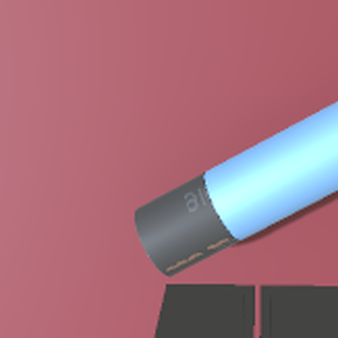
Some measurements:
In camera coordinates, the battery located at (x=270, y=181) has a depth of 15.9 centimetres.
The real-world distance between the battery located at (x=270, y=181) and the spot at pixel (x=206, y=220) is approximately 1.4 centimetres.
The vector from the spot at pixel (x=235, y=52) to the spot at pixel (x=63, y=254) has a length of 5.3 centimetres.
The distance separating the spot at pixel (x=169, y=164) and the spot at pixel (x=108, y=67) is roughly 2.2 centimetres.
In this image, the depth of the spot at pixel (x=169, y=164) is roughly 17.5 centimetres.
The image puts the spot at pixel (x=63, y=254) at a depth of 18.4 centimetres.
